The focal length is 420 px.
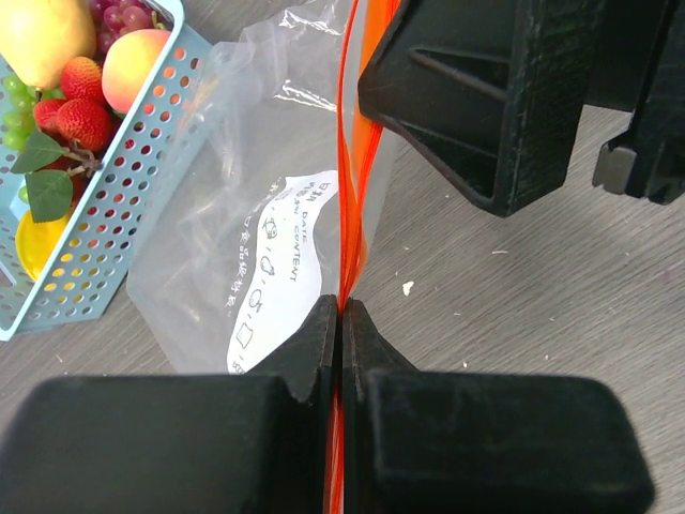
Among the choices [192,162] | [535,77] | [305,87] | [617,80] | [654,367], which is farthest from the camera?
[192,162]

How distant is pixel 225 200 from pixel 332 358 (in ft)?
0.878

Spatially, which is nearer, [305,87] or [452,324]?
[452,324]

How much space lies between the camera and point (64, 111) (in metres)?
0.313

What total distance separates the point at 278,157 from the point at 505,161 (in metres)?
0.260

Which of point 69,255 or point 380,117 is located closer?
point 380,117

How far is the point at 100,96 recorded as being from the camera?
0.337m

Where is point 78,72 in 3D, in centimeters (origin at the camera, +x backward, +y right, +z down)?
(-32.9, -21.0, -14.8)

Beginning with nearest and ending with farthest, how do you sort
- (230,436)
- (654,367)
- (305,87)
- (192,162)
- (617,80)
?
(230,436), (617,80), (654,367), (305,87), (192,162)

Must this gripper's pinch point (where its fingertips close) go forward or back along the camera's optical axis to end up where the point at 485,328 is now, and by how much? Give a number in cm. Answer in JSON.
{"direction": "forward", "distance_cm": 12.1}

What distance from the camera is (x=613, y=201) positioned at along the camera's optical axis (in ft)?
0.809

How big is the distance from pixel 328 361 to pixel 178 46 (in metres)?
0.275

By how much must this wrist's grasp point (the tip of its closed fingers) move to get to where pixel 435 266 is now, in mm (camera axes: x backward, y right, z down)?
(-136, 65, -12)

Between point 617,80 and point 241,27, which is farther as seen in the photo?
point 241,27

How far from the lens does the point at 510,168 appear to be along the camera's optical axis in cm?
8.2

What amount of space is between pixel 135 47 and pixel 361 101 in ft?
0.798

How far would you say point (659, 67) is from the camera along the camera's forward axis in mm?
67

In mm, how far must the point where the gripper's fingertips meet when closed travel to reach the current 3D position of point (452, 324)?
152

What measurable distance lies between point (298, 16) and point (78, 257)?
0.257 meters

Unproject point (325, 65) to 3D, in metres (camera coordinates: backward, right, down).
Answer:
(-0.313, -0.013, -0.144)

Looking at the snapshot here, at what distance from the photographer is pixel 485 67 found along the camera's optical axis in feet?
0.311

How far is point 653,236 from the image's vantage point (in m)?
0.238

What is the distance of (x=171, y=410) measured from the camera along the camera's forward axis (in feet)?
0.107

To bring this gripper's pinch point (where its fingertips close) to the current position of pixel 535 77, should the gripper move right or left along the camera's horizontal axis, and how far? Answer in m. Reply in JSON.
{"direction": "right", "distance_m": 0.035}

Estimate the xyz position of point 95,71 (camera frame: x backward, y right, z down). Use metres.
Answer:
(-0.335, -0.199, -0.151)

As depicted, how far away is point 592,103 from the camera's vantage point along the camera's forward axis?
0.133 meters

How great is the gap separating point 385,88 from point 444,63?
2.7 centimetres
